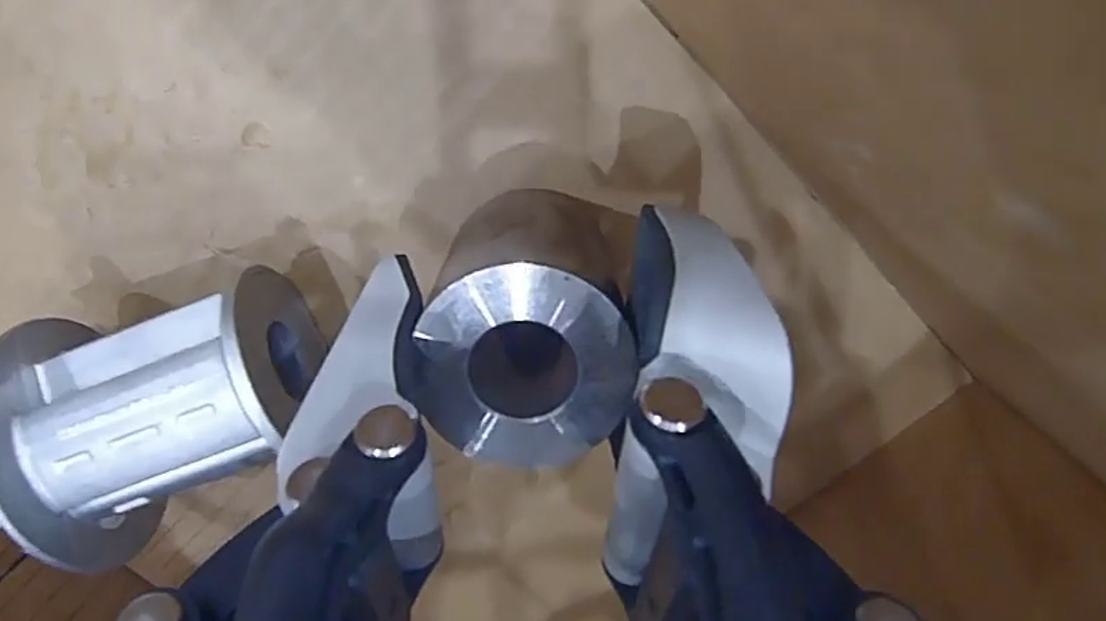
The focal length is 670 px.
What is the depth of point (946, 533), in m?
0.143
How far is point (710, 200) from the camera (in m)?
0.153
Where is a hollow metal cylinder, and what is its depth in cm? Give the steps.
Position in the image: (522, 369)
Edges: (424, 306), (635, 349)
Span in pixels = √((635 - 424)² + (349 - 306)²) = 215 px
Actual span ≈ 3.4 cm
Depth = focal length × actual span / span in pixels = 670 × 3.4 / 215 = 10.6 cm
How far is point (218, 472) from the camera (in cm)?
13.8
